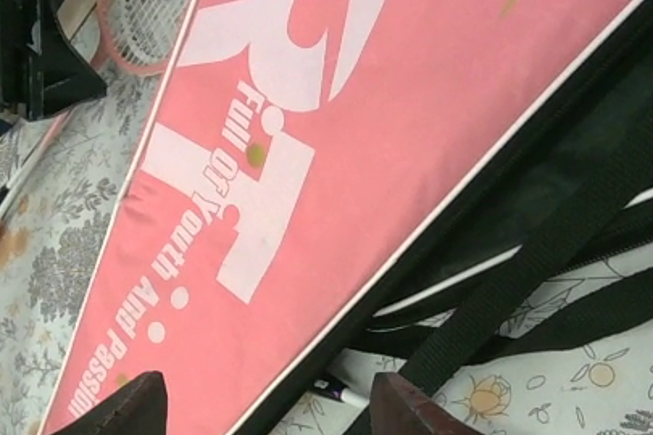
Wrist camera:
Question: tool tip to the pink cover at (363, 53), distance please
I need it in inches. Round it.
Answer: That's about 7 in.

